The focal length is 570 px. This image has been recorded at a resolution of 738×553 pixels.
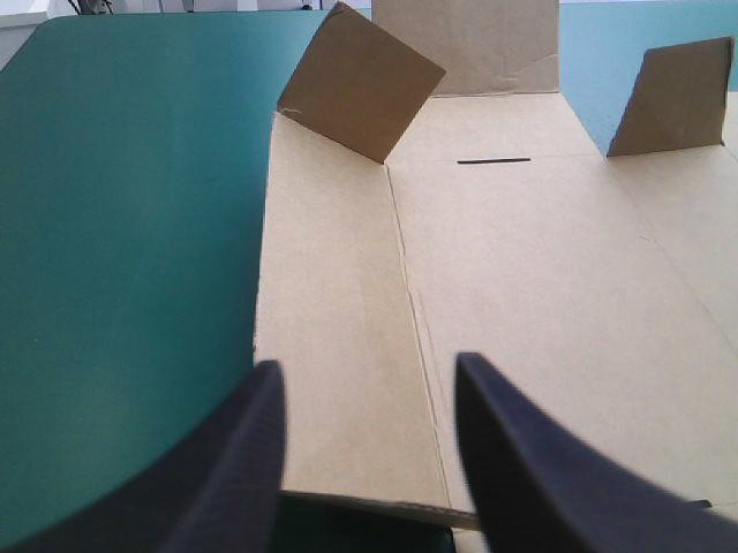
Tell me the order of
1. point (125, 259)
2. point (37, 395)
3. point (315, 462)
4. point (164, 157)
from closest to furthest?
1. point (315, 462)
2. point (37, 395)
3. point (125, 259)
4. point (164, 157)

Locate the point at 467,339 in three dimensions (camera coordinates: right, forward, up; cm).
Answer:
(6.0, 33.3, -5.3)

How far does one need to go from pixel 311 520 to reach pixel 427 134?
0.344 metres

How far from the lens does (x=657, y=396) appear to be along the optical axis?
304 mm

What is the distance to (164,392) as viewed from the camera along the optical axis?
0.307 meters

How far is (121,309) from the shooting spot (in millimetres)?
350

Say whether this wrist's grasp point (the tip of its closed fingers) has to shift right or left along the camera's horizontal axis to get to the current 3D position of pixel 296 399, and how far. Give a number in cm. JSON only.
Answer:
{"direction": "left", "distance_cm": 3.1}

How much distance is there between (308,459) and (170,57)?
0.519 meters

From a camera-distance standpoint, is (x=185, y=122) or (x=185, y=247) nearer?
(x=185, y=247)

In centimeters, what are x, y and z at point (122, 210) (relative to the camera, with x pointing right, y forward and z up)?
(-17.8, 42.3, 2.8)

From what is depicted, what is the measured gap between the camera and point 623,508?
0.065m

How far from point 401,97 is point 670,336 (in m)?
0.236

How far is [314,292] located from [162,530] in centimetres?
24.1

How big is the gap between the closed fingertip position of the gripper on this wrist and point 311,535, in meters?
0.164

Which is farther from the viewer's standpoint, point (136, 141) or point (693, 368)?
point (136, 141)

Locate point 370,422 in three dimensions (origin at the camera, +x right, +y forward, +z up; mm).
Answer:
(3, 266, -81)

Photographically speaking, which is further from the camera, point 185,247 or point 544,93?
point 544,93

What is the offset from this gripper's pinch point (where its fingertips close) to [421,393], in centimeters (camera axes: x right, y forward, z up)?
(2.9, 18.5, -4.6)

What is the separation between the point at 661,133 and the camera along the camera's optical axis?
46.4 centimetres

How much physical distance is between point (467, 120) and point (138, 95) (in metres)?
0.315

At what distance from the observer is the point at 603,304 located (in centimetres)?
35.3

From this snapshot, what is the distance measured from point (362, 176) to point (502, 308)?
14.6 centimetres

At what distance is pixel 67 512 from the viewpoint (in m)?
0.260

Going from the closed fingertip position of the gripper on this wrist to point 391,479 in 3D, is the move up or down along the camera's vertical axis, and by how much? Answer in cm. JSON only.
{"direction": "down", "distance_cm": 7.0}

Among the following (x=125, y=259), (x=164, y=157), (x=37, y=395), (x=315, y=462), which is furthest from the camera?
(x=164, y=157)

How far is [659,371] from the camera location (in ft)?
1.037

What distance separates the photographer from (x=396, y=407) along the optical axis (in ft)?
0.941
